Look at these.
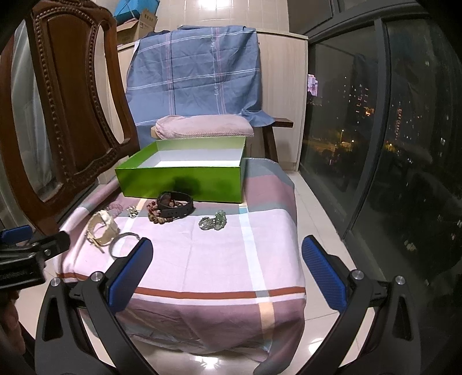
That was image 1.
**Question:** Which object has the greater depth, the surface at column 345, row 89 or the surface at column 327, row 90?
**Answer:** surface at column 327, row 90

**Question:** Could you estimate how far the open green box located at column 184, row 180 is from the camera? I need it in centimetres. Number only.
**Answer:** 31.8

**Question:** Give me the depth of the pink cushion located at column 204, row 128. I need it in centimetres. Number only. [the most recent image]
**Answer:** 56.9

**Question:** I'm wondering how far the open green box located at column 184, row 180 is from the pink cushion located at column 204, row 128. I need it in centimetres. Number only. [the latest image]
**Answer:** 31.3

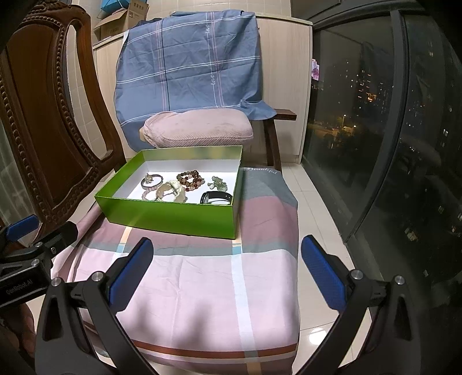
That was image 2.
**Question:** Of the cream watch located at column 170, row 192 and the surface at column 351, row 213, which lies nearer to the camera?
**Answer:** cream watch located at column 170, row 192

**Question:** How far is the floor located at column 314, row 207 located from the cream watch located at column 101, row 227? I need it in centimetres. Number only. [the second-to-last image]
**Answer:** 106.5

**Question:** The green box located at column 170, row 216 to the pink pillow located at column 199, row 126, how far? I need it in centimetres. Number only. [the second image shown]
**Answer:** 36.0

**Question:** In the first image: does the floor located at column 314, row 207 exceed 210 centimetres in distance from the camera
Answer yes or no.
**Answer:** No

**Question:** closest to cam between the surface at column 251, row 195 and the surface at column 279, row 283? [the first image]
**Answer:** surface at column 279, row 283

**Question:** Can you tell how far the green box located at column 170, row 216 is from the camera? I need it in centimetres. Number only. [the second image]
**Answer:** 26.4

